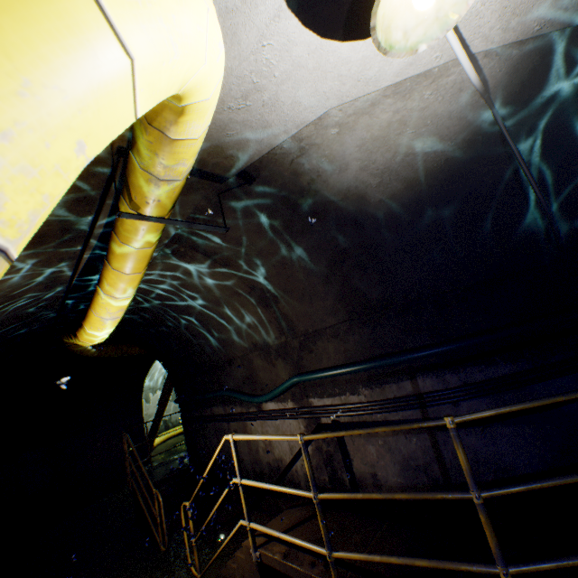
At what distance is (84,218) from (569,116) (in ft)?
16.3

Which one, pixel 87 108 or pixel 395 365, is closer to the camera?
pixel 87 108

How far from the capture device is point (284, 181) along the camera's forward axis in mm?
3045

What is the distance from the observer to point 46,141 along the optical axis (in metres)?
0.53

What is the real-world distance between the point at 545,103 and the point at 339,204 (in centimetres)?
209

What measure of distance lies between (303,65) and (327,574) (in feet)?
13.7

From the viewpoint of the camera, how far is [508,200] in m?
3.24

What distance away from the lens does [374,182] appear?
9.96 feet

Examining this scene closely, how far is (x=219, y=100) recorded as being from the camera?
78.4 inches

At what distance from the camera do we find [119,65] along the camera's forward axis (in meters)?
0.62

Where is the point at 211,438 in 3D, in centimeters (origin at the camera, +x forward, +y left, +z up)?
(682, 182, -353)

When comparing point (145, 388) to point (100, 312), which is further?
point (145, 388)

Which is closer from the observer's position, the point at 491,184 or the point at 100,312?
the point at 491,184

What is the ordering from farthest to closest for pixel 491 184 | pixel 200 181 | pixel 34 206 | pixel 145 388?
pixel 145 388
pixel 491 184
pixel 200 181
pixel 34 206

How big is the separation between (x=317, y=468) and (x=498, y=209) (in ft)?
14.2

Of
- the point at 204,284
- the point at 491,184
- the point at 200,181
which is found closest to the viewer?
the point at 200,181

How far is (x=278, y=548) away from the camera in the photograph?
321 centimetres

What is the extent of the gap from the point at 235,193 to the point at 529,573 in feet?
13.4

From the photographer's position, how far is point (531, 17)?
6.52ft

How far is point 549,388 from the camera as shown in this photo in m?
3.21

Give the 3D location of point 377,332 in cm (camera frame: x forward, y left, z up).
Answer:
(373, -115, -57)

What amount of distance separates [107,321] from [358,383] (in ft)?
11.1

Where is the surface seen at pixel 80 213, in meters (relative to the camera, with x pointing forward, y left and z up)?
(2.88, 2.08, 0.75)
